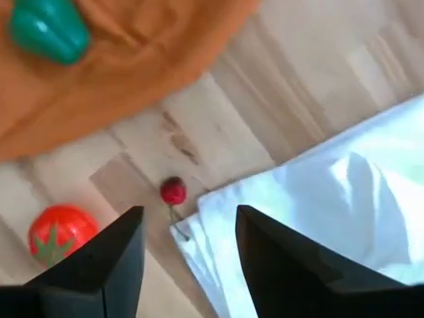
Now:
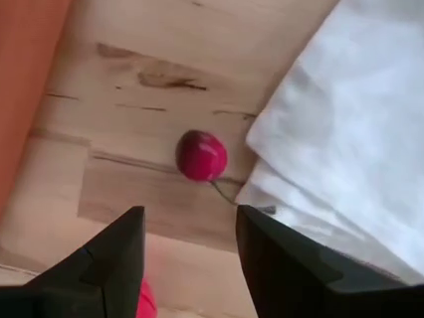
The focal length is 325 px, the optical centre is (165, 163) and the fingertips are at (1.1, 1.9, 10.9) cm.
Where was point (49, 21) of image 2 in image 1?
[156, 90]
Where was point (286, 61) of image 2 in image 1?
[237, 177]
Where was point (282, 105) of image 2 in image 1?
[223, 195]
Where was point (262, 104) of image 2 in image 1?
[215, 188]
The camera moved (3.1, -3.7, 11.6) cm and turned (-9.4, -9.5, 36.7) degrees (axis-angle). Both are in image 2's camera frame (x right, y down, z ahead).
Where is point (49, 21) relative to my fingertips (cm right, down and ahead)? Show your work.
Same point in image 1: (156, 90)
Lens distortion: small
Without the rotation = (156, 90) rotated by (9.4, 9.5, -36.7) degrees = (146, 39)
Parallax in x = 146 - 49 = 97 px
Pixels from centre = 146 - 165 = -19 px
Depth = (focal length * move right - pixels from centre * move ahead) / parallax = (325 * 3.1 - (-19) * 11.6) / 97 = (1007.5 - (-220.4)) / 97 = 1227.9 / 97 = 12.7 cm
Right of the camera = (x - centre x) * depth / focal length = (49 - 165) * 12.7 / 325 = -4.5 cm
Down from the camera = (y - centre y) * depth / focal length = (21 - 163) * 12.7 / 325 = -5.5 cm
From the fingertips = (right, down, depth) - fingertips = (-4.5, -5.5, 12.7) - (1.1, 1.9, 10.9) = (-5.6, -7.4, 1.8) cm
Between the fingers? no
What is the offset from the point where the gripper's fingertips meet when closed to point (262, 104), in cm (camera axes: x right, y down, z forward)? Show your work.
Same point in image 1: (215, 188)
Lens distortion: small
Without the rotation = (215, 188) rotated by (9.4, 9.5, -36.7) degrees = (258, 84)
Parallax in y = 84 - 104 = -20 px
Pixels from centre = 84 - 163 = -79 px
Depth = (focal length * move down - pixels from centre * move ahead) / parallax = (325 * (-3.7) - (-79) * 11.6) / (-20) = (-1202.5 - (-916.4)) / (-20) = -286.1 / (-20) = 14.3 cm
Right of the camera = (x - centre x) * depth / focal length = (262 - 165) * 14.3 / 325 = 4.3 cm
Down from the camera = (y - centre y) * depth / focal length = (104 - 163) * 14.3 / 325 = -2.6 cm
From the fingertips = (right, down, depth) - fingertips = (4.3, -2.6, 14.3) - (1.1, 1.9, 10.9) = (3.2, -4.5, 3.4) cm
Between the fingers? no
